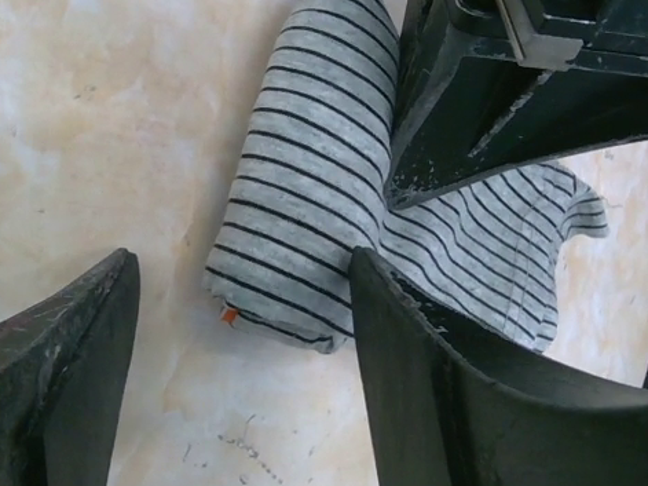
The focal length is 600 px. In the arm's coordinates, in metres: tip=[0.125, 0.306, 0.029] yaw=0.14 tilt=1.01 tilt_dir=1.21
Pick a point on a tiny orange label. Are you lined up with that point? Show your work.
Tiny orange label: pixel (229, 315)
Where the gripper would land if it went straight down: (241, 261)
Gap right in the picture ≈ 0.003 m
Gap up in the picture ≈ -0.017 m
Picture right, in the arm's axes = (cos(yaw), sin(yaw)) = (cos(0.14), sin(0.14)) = (0.990, 0.140)
Picture up, in the arm's axes = (-sin(yaw), cos(yaw)) = (-0.140, 0.990)
Move = gap right × picture right + gap up × picture up = 0.003 × (0.990, 0.140) + (-0.017) × (-0.140, 0.990) = (0.005, -0.016) m
Goal = tip + move = (0.125, 0.306) + (0.005, -0.016) = (0.130, 0.290) m
Length of the move = √(0.005² + (-0.016)²) = 0.017 m
Lined up (within 0.02 m)? 0.017 < 0.02, so yes
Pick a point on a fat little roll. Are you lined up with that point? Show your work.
Fat little roll: pixel (310, 190)
Where the gripper would land if it went straight down: (241, 261)
Gap right in the picture ≈ 0.015 m
Gap up in the picture ≈ 0.018 m
Picture right, in the arm's axes = (cos(yaw), sin(yaw)) = (cos(0.14), sin(0.14)) = (0.990, 0.140)
Picture up, in the arm's axes = (-sin(yaw), cos(yaw)) = (-0.140, 0.990)
Move = gap right × picture right + gap up × picture up = 0.015 × (0.990, 0.140) + 0.018 × (-0.140, 0.990) = (0.012, 0.020) m
Goal = tip + move = (0.125, 0.306) + (0.012, 0.020) = (0.137, 0.326) m
Length of the move = √(0.012² + 0.020²) = 0.023 m
Lined up (within 0.02 m)? 0.023 ≥ 0.02, so no
